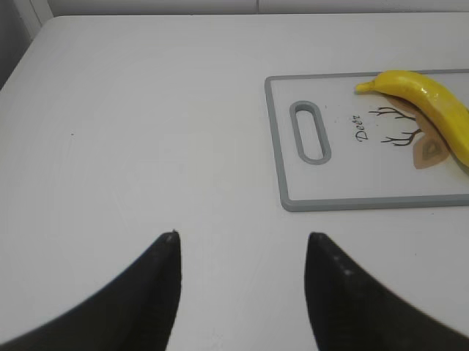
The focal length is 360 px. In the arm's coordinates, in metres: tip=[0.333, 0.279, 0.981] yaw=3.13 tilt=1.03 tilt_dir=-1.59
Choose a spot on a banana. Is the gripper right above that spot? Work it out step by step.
Banana: at (442, 107)
Where the gripper would land: below the image
Gap right in the image ≈ 0.248 m
Gap up in the image ≈ 0.284 m
Image right, in the arm's axes = (cos(yaw), sin(yaw)) = (cos(3.13), sin(3.13)) = (-1.000, 0.012)
Image up, in the arm's axes = (-sin(yaw), cos(yaw)) = (-0.012, -1.000)
Move = gap right × image right + gap up × image up = 0.248 × (-1.000, 0.012) + 0.284 × (-0.012, -1.000) = (-0.251, -0.281) m
Target = tip + move = (0.333, 0.279) + (-0.251, -0.281) = (0.082, -0.002) m
Distance to move = √((-0.251)² + (-0.281)²) = 0.377 m
Lined up (within 0.02 m)? 0.377 ≥ 0.02, so no
